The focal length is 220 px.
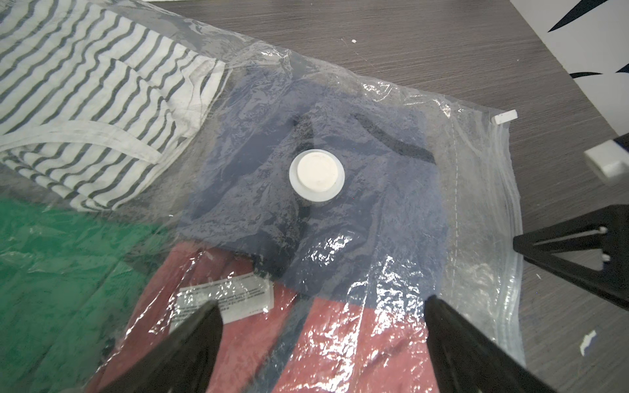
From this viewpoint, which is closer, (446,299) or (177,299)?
(177,299)

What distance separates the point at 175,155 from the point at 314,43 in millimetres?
263

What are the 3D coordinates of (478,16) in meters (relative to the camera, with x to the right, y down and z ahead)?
(0.322, -0.330, 0.442)

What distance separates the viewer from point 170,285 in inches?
7.27

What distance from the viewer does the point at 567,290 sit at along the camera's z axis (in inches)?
10.11

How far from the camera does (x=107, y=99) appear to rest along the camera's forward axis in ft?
0.789

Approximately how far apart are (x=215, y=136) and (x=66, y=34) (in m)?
0.211

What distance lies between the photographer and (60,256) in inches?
7.10

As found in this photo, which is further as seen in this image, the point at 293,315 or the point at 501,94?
the point at 501,94

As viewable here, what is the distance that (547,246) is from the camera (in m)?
0.213

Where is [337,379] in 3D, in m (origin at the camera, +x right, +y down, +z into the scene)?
(0.015, 0.140, 0.173)

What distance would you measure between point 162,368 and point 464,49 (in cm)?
53.4

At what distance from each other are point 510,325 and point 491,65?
0.388 m

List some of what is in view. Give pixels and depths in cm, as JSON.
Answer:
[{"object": "white valve", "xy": [316, 176], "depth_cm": 20.8}, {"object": "red garment", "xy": [356, 343], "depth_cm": 18.4}]

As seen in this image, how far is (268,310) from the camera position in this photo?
0.620 ft

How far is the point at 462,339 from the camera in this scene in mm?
73

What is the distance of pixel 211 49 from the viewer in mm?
292

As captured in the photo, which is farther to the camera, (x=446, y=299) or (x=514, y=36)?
(x=514, y=36)
